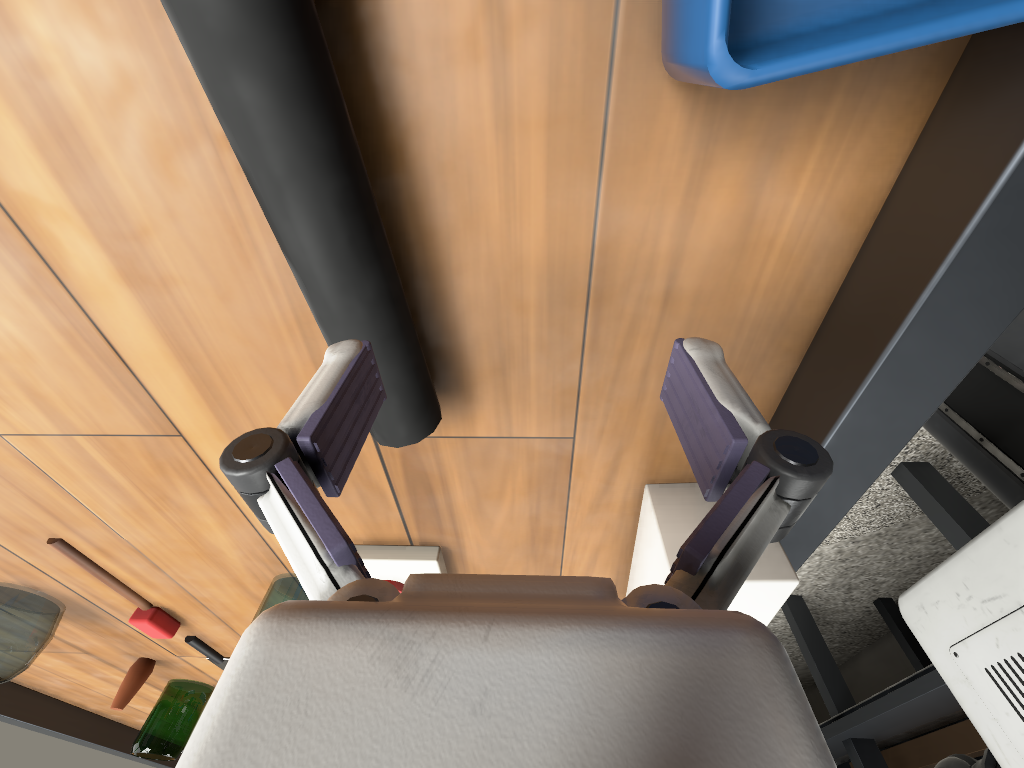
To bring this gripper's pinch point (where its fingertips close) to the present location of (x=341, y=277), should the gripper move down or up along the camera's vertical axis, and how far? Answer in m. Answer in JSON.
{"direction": "up", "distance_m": 0.035}

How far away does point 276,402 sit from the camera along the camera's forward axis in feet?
0.809

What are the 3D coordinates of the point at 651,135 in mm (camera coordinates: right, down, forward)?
(53, -94, 152)

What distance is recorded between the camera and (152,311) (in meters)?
0.209

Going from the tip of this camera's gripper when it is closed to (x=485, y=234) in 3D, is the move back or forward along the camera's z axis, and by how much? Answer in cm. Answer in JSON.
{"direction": "forward", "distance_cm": 4.1}

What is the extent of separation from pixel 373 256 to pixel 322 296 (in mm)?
25

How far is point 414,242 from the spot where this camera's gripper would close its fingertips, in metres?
0.087

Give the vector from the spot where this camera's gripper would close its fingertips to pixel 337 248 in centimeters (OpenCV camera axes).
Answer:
(-6.6, -4.3, 0.9)

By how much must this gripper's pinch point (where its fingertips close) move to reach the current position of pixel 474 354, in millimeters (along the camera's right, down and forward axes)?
(-23, -11, 82)

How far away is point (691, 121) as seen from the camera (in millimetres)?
149

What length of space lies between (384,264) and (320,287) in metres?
0.026

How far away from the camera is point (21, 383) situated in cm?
24.4

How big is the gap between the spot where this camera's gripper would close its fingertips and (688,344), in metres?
0.053

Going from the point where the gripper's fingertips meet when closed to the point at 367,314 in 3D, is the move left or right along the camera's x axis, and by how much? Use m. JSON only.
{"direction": "left", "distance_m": 0.061}

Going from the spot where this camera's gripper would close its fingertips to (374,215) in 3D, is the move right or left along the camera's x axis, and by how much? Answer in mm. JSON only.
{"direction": "left", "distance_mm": 55}

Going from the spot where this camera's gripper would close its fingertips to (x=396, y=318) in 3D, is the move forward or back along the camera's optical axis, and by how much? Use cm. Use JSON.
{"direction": "forward", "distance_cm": 3.7}

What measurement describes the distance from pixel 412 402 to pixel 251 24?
5.49 inches

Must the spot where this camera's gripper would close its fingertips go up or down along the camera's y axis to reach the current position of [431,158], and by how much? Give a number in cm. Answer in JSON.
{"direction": "up", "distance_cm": 8.4}

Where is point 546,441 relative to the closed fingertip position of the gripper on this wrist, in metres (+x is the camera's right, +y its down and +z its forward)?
(0.019, 0.043, 0.124)

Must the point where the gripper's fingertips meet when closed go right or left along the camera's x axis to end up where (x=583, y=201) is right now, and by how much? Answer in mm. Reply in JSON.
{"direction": "right", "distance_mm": 27}
